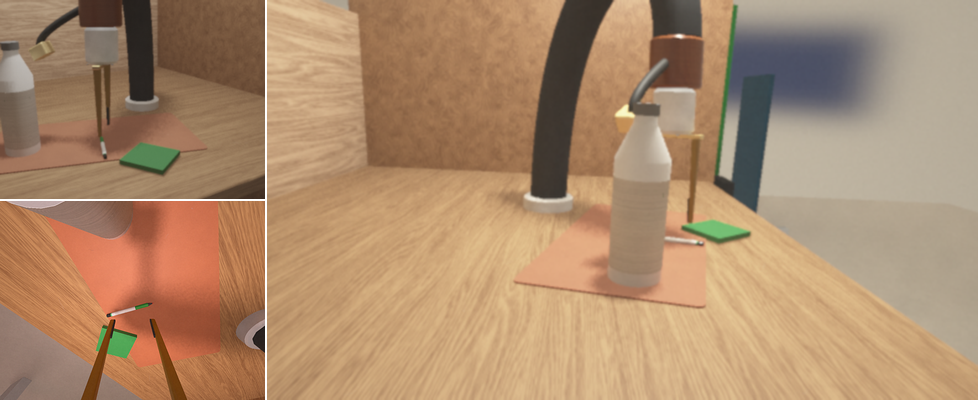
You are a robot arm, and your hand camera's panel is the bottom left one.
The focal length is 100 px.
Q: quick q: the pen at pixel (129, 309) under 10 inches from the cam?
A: Yep.
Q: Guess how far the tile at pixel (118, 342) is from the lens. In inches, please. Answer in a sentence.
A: The tile at pixel (118, 342) has a depth from the camera of 9.0 inches.
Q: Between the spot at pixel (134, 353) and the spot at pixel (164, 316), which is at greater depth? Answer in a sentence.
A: Of the two, the spot at pixel (134, 353) and the spot at pixel (164, 316), the farther is the spot at pixel (134, 353).
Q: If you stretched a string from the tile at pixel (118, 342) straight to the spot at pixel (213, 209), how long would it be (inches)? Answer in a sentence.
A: The direct distance between the tile at pixel (118, 342) and the spot at pixel (213, 209) works out to 10.7 inches.
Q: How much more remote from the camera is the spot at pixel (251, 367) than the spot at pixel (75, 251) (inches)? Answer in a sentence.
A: The spot at pixel (251, 367) is farther from the camera than the spot at pixel (75, 251) by 4.5 inches.
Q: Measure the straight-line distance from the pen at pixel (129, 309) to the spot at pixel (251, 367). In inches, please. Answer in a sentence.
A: The straight-line distance between the pen at pixel (129, 309) and the spot at pixel (251, 367) is 14.9 inches.
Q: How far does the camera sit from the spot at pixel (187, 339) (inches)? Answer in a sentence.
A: The photo places the spot at pixel (187, 339) at a depth of 9.0 inches.
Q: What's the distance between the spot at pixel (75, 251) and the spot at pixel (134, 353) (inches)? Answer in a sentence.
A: A string stretched from the spot at pixel (75, 251) to the spot at pixel (134, 353) would measure 10.0 inches.
